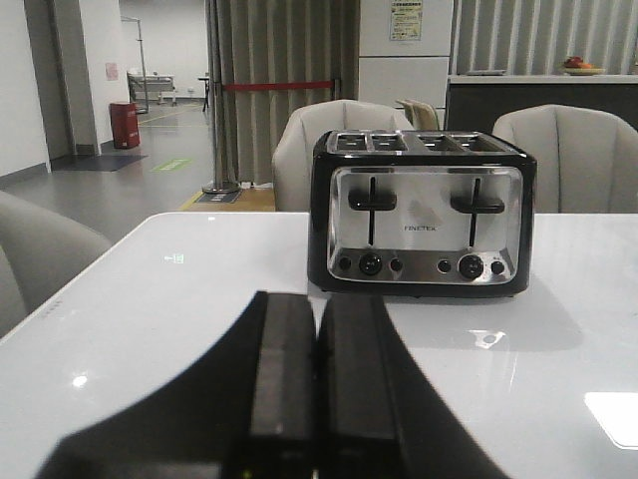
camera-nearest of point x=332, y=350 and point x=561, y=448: Point x=332, y=350
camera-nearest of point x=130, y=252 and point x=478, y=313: Point x=478, y=313
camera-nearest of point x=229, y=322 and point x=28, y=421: Point x=28, y=421
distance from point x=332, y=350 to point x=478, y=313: 19.9 inches
